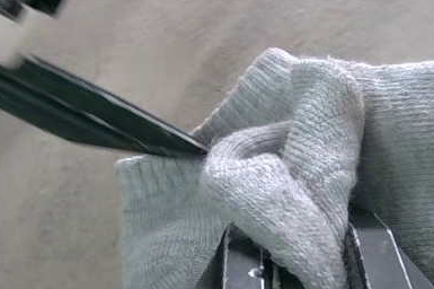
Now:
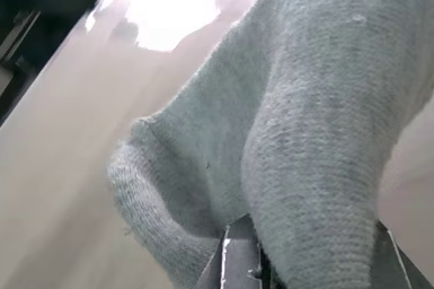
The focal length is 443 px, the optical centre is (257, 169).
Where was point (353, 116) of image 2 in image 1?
moved
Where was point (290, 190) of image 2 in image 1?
moved
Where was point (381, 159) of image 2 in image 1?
moved
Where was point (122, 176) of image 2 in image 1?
moved
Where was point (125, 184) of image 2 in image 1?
moved
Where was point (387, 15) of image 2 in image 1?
moved
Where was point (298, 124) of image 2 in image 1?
moved
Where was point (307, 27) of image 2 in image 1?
moved
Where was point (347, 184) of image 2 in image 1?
moved
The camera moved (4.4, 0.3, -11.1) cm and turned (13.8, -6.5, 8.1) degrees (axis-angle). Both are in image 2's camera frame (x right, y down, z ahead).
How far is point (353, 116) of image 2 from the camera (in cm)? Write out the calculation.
Match in image 1: it moved, so can't triangulate
Estimated depth ≈ 6.8 cm
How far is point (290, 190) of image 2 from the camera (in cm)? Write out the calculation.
Match in image 1: it moved, so can't triangulate
Estimated depth ≈ 6.4 cm
